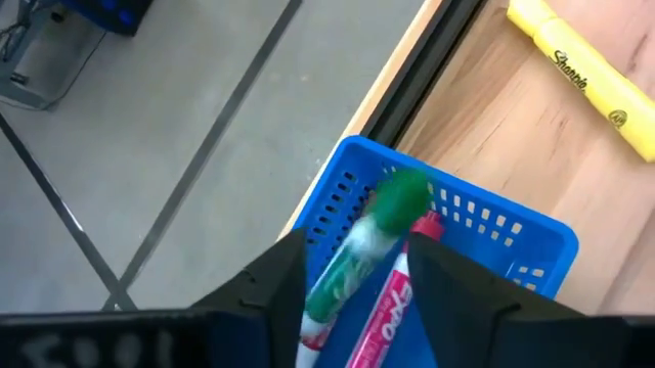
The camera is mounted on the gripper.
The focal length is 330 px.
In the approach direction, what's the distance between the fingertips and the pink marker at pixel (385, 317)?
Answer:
Around 4.5 cm forward.
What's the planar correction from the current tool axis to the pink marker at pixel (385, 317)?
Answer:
To line the gripper up with the pink marker at pixel (385, 317) in its own frame, it should move 1.9 cm right and 7.0 cm down.
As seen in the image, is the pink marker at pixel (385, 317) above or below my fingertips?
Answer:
In the image, the pink marker at pixel (385, 317) is below the fingertips.
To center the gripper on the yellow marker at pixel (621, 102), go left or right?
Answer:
Pretty sure it's right.
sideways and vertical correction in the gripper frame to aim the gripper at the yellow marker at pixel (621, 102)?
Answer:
Move the gripper 13.3 cm right and 3.9 cm up.
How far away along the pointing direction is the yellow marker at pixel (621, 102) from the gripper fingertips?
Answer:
Estimated 7.0 cm.
